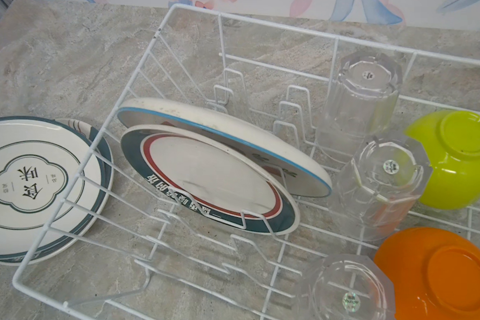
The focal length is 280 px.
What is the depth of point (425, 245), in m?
0.26
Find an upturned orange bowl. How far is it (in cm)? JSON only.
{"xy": [443, 288], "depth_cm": 23.6}
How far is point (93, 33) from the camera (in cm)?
50.5
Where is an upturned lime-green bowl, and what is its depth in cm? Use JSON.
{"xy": [456, 159], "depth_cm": 27.8}
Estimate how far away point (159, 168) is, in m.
0.30
